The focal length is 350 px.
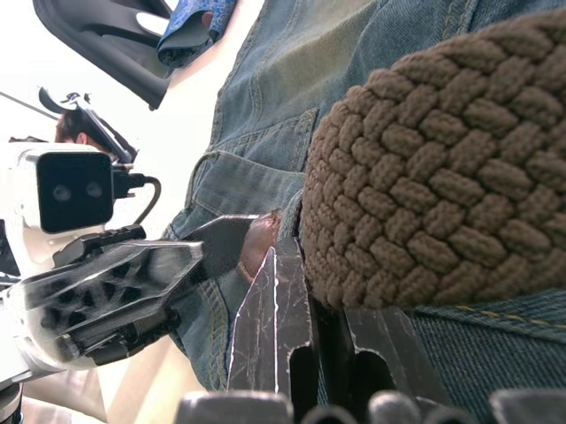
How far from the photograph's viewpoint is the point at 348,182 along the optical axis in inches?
2.42

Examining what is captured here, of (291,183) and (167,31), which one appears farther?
(167,31)

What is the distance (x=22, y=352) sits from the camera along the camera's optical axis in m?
0.164

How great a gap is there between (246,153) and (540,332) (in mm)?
218

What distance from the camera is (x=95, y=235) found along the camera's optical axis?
16.8 cm

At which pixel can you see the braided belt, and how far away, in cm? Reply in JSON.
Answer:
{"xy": [424, 195], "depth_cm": 5.6}

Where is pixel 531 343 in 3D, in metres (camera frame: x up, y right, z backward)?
(-0.036, 0.067, -0.093)

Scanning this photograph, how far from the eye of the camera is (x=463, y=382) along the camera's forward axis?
10.1cm

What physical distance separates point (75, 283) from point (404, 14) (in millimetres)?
188

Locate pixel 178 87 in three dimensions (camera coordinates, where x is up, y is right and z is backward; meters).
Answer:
(0.209, -0.183, -0.596)

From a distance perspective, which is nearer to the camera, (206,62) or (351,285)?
(351,285)

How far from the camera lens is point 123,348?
149 millimetres

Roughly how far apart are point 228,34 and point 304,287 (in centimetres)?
48.1

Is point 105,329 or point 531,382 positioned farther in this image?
point 105,329

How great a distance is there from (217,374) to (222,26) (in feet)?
1.507

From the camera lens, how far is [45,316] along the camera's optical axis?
0.140 metres

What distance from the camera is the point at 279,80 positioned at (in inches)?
11.12

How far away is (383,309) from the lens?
0.218 feet
